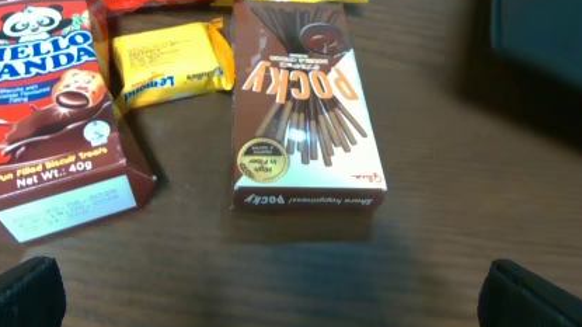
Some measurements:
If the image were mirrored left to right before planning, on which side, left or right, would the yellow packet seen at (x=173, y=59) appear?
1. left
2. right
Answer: 2
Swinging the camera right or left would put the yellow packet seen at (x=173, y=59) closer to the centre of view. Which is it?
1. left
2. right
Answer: 1
